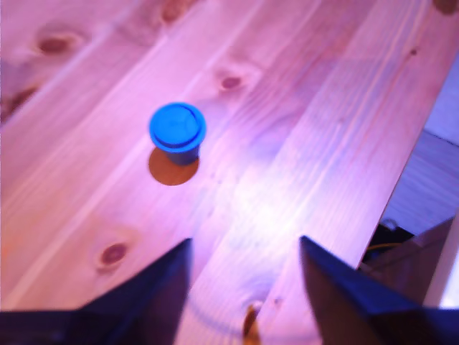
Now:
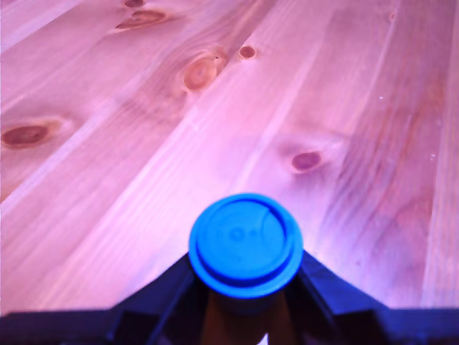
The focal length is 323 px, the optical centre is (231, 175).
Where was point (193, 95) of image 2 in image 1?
[166, 26]
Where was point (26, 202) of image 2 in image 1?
[55, 89]
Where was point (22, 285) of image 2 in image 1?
[55, 134]
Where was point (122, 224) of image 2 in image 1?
[110, 108]
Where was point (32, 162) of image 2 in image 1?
[58, 64]
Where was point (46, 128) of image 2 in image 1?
[66, 41]
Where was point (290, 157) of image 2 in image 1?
[221, 79]
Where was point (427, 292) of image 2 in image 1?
[273, 165]
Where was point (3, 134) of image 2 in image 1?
[38, 43]
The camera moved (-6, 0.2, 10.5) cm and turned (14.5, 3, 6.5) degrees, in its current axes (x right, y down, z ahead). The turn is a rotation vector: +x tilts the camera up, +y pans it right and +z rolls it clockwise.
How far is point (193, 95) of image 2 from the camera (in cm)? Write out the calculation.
Same point in image 1: (166, 26)
Lens distortion: small
Without the rotation = (166, 26) rotated by (-14.5, -3, -6.5) degrees = (143, 124)
Shift in x = 143 − 193 = -50 px
Pixels from centre = 143 − 231 = -88 px
Depth = (focal length × move right − pixels from centre × move ahead) / shift = (323 × (-6) − (-88) × 10.5) / (-50) = (-1938 − (-924)) / (-50) = -1014 / (-50) = 20.3 cm
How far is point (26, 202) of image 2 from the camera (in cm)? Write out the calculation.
Same point in image 1: (55, 89)
Lens distortion: small
Without the rotation = (55, 89) rotated by (-14.5, -3, -6.5) degrees = (33, 193)
Shift in y = 193 − 202 = -9 px, too small to triangulate
Depth ≈ 15.1 cm
